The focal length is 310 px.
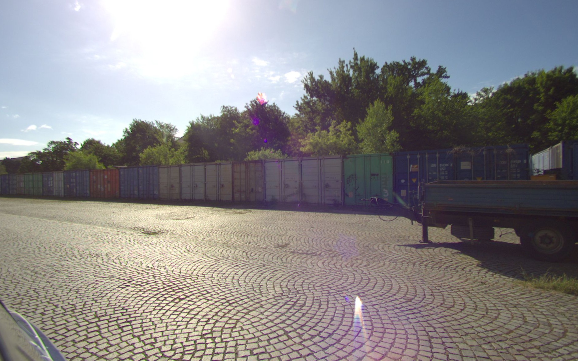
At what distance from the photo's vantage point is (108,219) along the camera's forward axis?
13343mm

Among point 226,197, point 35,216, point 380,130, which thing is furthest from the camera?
point 380,130

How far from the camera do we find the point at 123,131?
194 feet

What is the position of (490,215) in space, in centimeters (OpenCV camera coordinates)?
(411, 70, 643)

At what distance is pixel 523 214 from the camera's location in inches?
255

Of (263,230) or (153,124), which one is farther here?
(153,124)

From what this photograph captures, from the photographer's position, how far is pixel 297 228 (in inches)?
376

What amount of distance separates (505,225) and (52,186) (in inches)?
1537

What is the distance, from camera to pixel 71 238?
27.5 feet

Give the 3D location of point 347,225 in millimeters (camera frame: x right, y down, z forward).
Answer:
(1821, 1389, 9849)

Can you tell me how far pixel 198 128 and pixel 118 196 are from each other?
1014 inches

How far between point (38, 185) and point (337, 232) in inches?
1518

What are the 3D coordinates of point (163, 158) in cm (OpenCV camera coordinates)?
(-1277, -215, 3156)

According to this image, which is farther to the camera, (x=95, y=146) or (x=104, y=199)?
(x=95, y=146)

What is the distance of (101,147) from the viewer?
215 feet

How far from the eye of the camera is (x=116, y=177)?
85.7 ft

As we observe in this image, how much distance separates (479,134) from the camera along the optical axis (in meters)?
37.2

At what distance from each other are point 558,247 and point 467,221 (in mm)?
1460

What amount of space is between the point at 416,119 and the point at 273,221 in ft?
111

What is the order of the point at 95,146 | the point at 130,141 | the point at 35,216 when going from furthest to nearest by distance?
the point at 95,146, the point at 130,141, the point at 35,216

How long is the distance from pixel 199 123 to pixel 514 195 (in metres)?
53.3

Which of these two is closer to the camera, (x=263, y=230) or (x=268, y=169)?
(x=263, y=230)

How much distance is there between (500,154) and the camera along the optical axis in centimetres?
1213
